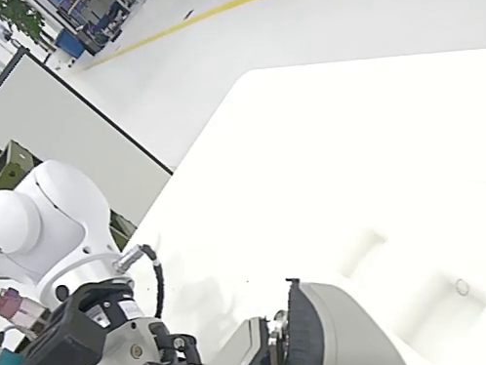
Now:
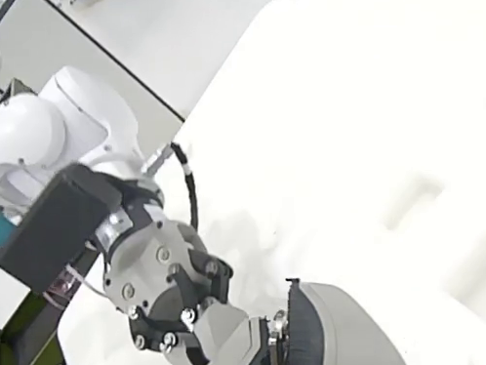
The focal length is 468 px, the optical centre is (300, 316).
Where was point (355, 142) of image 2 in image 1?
[319, 198]
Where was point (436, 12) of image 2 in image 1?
[388, 82]
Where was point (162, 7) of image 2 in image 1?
[155, 70]
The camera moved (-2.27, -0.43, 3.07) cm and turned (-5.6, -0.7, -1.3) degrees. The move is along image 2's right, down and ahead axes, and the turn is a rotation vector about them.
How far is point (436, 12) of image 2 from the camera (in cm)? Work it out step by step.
Match in image 1: (388, 82)
Lens distortion: too large to triangulate
Depth ≈ 41.2 cm
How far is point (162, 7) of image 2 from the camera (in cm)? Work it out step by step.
Match in image 1: (155, 70)
Lens distortion: too large to triangulate
Depth ≈ 318.1 cm
